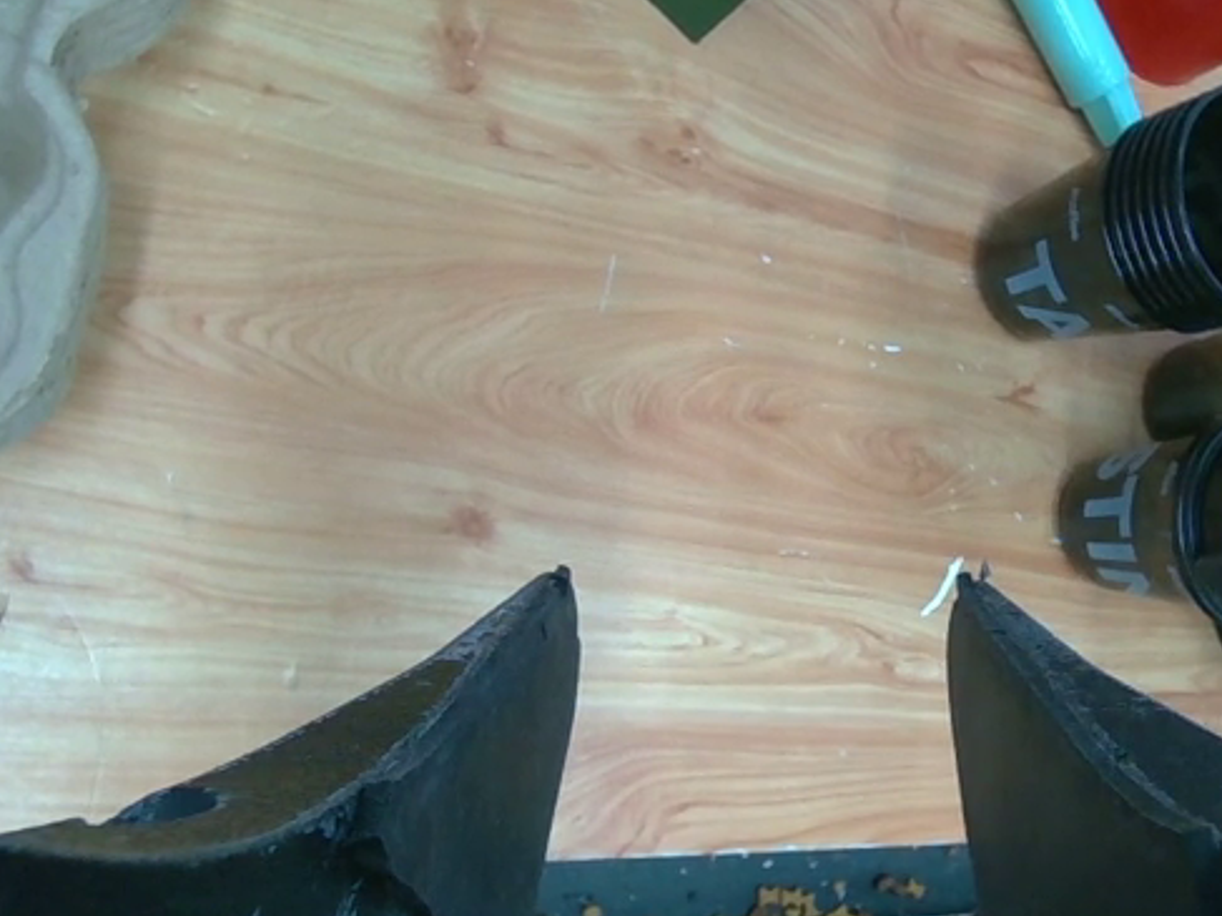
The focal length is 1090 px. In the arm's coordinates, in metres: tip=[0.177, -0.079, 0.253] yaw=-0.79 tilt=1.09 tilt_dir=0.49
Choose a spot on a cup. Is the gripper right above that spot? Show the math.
Cup: pixel (1170, 237)
Going straight down, the gripper lands at: (406, 599)
Error right in the image: about 0.236 m
Error up in the image: about 0.133 m
Image right, in the arm's axes = (cos(yaw), sin(yaw)) = (cos(-0.79), sin(-0.79)) = (0.704, -0.710)
Image up, in the arm's axes = (-sin(yaw), cos(yaw)) = (0.710, 0.704)
Move = error right * image right + error up * image up = 0.236 * (0.704, -0.710) + 0.133 * (0.710, 0.704) = (0.261, -0.074) m
New position = tip + move = (0.177, -0.079) + (0.261, -0.074) = (0.438, -0.153) m
Length of the move = sqrt(0.261^2 + (-0.074)^2) = 0.271 m
Lined up (within 0.02 m)? 0.271 >= 0.02, so no
